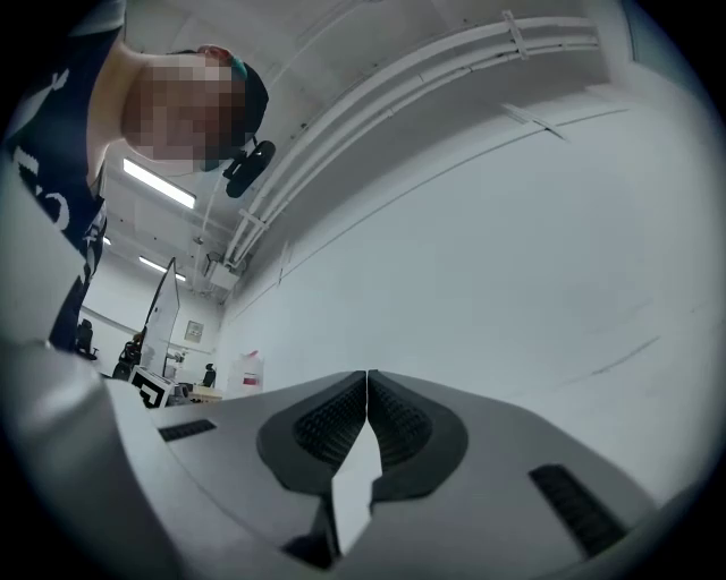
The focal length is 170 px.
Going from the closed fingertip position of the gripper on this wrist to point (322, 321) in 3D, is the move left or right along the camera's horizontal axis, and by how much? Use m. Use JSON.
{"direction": "left", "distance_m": 0.260}

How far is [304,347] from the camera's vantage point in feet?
3.385

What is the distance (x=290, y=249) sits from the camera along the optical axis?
1.846 meters

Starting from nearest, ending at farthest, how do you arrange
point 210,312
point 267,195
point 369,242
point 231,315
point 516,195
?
point 516,195 → point 369,242 → point 267,195 → point 231,315 → point 210,312

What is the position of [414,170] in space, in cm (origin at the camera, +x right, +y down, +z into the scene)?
(32.5, -80.7, 101.3)

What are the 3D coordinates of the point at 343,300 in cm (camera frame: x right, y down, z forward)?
(-13.3, 6.9, 95.4)

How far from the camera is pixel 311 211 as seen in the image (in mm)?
1926

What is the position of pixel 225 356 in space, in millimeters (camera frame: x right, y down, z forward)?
(-2619, 1254, 2519)

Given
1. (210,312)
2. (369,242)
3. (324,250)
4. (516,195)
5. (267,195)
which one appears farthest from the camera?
(210,312)

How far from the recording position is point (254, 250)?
3066 millimetres

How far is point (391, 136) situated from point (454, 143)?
937 millimetres

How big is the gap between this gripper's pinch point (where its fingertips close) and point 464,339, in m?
0.523

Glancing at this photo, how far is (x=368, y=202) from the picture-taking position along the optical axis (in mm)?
1194

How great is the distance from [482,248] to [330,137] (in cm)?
134.4

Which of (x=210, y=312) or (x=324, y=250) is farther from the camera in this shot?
(x=210, y=312)

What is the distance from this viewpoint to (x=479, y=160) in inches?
27.34

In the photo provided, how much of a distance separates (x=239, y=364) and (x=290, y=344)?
60.8 centimetres

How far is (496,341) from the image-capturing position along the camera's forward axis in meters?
0.437

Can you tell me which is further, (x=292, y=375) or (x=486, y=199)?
(x=292, y=375)

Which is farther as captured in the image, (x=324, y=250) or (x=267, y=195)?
(x=267, y=195)

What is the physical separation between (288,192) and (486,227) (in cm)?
167.4

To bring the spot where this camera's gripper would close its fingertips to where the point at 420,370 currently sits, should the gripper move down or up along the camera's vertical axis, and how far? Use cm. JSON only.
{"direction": "down", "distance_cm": 23.6}

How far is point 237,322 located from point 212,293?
2651 millimetres

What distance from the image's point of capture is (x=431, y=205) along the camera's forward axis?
798 millimetres

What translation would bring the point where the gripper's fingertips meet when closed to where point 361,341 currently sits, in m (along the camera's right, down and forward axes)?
(-0.019, 0.191, 0.660)

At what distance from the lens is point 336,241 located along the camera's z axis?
49.46 inches

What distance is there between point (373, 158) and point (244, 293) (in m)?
2.984
